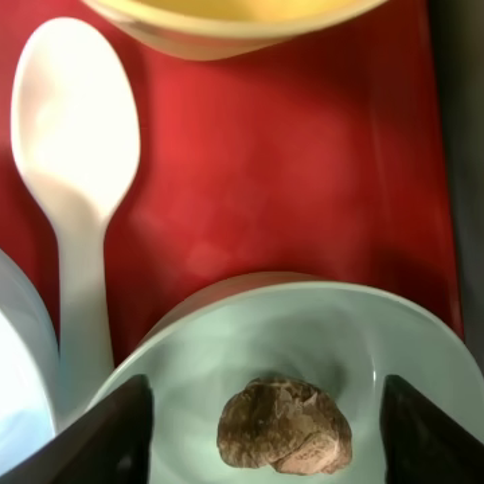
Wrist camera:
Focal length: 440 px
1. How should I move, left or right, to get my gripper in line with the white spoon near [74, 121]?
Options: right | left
left
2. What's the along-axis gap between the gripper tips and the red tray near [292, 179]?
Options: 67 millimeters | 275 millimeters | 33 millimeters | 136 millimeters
67 millimeters
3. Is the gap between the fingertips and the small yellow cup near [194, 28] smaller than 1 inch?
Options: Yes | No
No
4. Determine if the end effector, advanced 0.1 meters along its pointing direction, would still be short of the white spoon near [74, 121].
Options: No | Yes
No
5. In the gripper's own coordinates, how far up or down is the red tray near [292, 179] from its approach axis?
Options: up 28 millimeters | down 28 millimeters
up 28 millimeters
